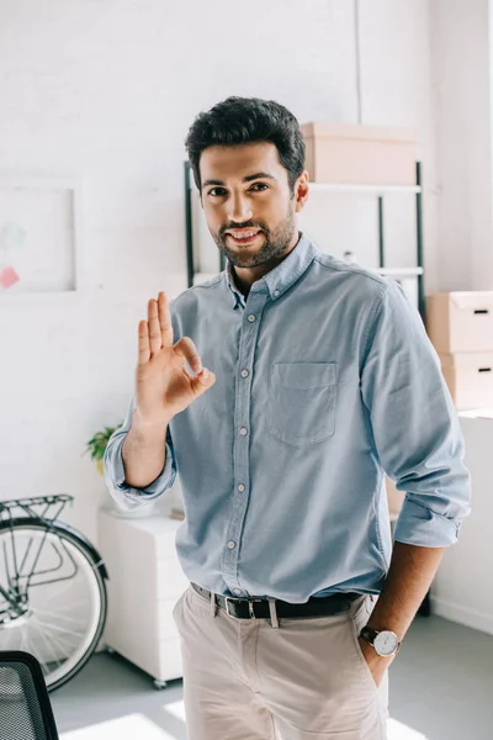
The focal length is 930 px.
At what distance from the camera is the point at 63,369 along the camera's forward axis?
3387 mm

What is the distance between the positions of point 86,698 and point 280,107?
7.47 feet

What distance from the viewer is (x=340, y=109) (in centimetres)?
392

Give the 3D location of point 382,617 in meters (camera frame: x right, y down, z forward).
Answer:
(0.20, 0.36, 1.36)

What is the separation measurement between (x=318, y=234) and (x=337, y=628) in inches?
105

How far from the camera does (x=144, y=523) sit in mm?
3273

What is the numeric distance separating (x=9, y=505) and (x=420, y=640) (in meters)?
1.61

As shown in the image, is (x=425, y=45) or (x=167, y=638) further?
(x=425, y=45)

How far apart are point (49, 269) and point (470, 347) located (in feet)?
5.33

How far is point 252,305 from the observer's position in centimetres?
148

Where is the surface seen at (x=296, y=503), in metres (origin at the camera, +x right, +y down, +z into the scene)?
(0.07, 0.20, 1.39)

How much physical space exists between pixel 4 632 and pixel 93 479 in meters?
0.62

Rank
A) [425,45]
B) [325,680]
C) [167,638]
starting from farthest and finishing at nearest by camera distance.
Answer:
[425,45] → [167,638] → [325,680]

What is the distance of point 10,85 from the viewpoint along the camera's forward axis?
3242mm

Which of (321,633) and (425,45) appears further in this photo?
(425,45)

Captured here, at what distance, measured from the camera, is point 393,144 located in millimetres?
3650

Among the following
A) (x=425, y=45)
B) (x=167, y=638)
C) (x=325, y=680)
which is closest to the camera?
(x=325, y=680)

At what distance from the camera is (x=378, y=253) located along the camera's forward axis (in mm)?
4043

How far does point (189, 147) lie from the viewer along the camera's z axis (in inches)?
59.1

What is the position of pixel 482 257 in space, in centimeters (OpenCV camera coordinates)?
(100, -48, 397)

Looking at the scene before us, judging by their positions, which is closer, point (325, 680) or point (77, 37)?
point (325, 680)

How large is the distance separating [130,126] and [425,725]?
2.29 metres

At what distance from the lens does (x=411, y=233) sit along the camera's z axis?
4.12 metres
